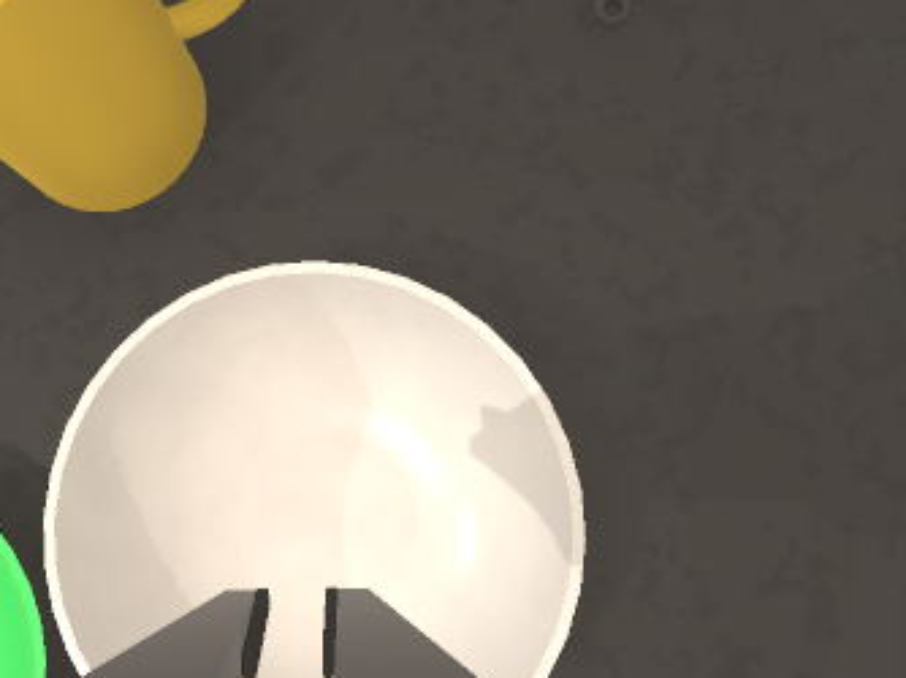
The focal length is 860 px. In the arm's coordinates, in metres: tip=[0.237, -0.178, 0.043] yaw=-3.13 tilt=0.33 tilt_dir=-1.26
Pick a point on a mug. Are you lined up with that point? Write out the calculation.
Mug: at (39, 44)
Going straight down, the gripper lands at: (349, 561)
Offset right in the picture ~ -0.060 m
Offset up in the picture ~ 0.123 m
Picture right, in the arm's axes = (cos(yaw), sin(yaw)) = (cos(-3.13), sin(-3.13)) = (-1.000, -0.012)
Picture up, in the arm's axes = (-sin(yaw), cos(yaw)) = (0.012, -1.000)
Move = offset right * picture right + offset up * picture up = -0.060 * (-1.000, -0.012) + 0.123 * (0.012, -1.000) = (0.061, -0.122) m
New position = tip + move = (0.237, -0.178) + (0.061, -0.122) = (0.298, -0.300) m
Distance to move = sqrt(0.061**2 + (-0.122)**2) = 0.136 m
Lined up (within 0.02 m)? 0.136 >= 0.02, so no
